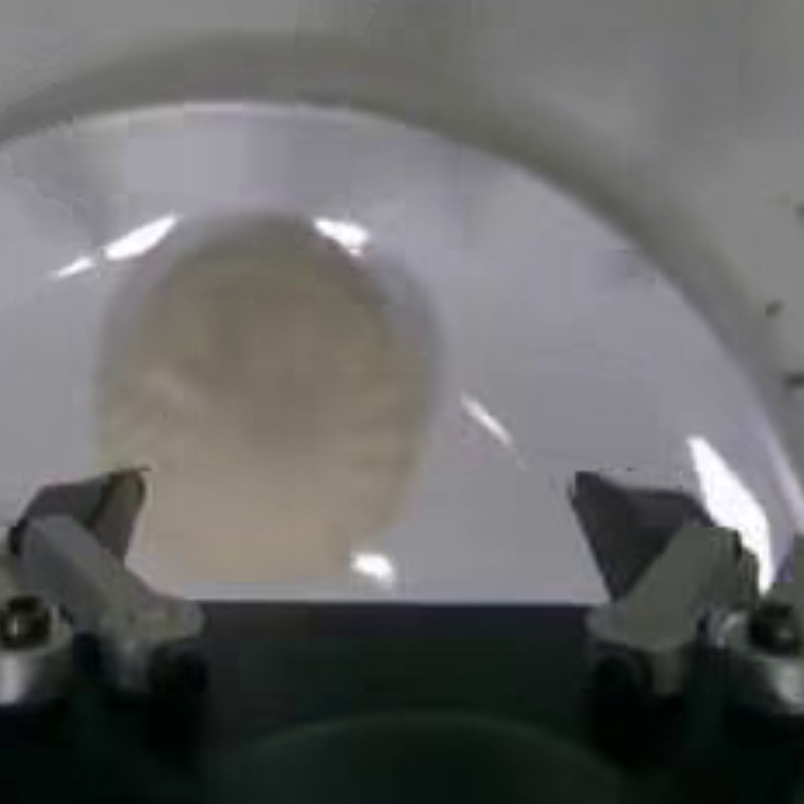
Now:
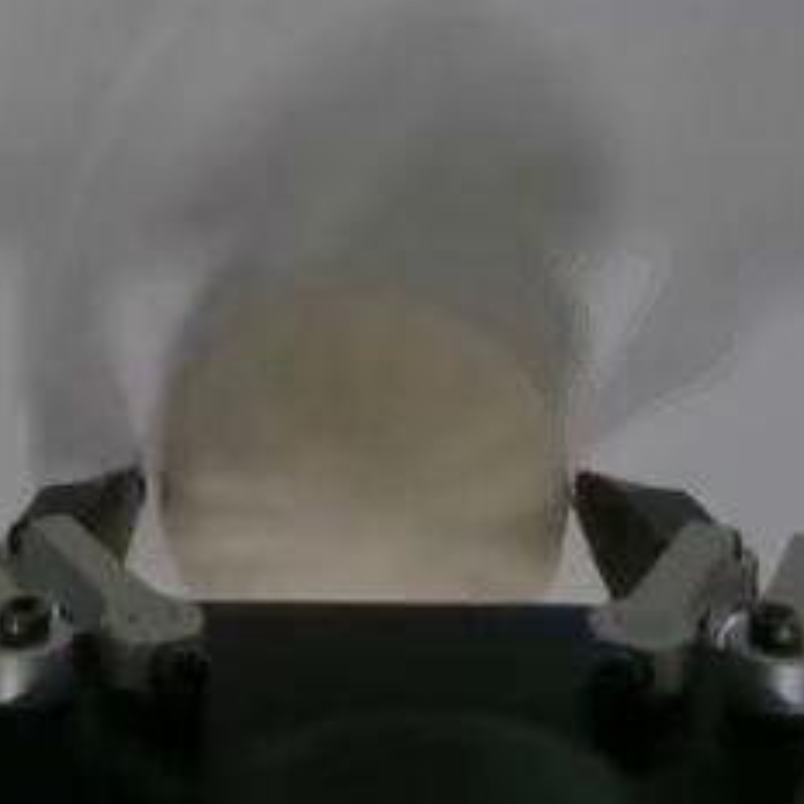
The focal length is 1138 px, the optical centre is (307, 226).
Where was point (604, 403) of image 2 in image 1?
hidden
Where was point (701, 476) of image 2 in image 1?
hidden
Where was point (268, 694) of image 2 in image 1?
on the gripper
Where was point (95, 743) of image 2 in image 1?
on the gripper
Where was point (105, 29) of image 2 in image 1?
out of view
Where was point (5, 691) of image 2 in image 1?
on the gripper
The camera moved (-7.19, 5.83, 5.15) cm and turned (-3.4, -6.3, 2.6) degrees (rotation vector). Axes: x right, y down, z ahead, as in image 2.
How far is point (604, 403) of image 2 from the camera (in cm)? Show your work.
Match in image 1: hidden, so can't triangulate
Depth ≈ 24.5 cm
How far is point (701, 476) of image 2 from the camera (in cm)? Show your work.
Match in image 1: hidden, so can't triangulate
Depth ≈ 24.5 cm
